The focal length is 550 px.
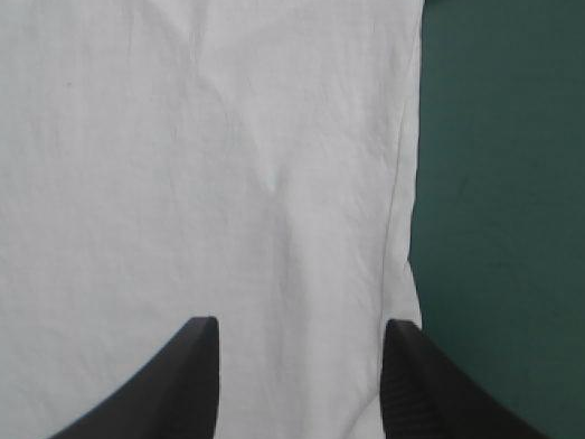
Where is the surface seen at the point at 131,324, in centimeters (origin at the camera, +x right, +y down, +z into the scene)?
(-9.1, 5.9, 31.3)

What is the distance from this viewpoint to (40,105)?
351mm

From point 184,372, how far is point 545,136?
0.261m

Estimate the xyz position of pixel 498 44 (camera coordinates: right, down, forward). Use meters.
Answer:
(0.113, -0.097, 0.305)

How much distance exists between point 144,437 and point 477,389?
0.052 metres

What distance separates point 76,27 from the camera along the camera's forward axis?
35.4 cm

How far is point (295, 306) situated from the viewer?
0.297 m

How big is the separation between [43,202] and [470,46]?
0.876ft

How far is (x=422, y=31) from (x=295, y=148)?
9.8 cm

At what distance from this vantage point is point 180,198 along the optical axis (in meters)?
0.321

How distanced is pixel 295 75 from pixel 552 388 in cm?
21.4

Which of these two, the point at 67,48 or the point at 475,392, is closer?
the point at 475,392

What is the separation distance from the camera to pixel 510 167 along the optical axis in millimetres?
294

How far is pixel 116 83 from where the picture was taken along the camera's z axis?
0.343 metres

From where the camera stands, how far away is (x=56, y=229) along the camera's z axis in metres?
0.334

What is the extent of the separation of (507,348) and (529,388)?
0.068 ft

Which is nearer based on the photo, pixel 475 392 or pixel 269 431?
pixel 475 392

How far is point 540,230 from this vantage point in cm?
28.7

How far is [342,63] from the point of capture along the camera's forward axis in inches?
12.56

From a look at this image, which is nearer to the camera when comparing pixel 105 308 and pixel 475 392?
pixel 475 392

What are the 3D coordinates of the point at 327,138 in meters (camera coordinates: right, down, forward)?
(0.020, -0.046, 0.311)
